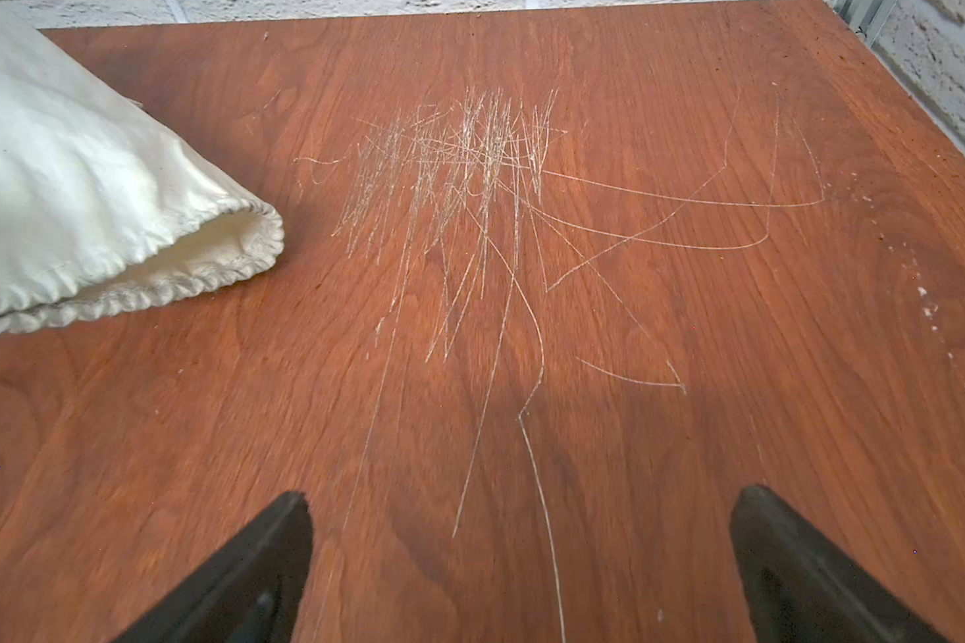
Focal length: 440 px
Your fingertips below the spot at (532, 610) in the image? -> No.
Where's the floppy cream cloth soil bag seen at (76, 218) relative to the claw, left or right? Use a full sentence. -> In the photo, the floppy cream cloth soil bag seen at (76, 218) is found to the left of the gripper.
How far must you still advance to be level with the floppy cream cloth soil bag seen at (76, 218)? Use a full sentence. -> Looking down the gripper's axis, the fingertips are behind the floppy cream cloth soil bag seen at (76, 218) by 3.7 in.
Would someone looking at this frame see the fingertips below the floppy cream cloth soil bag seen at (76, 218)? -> Yes.
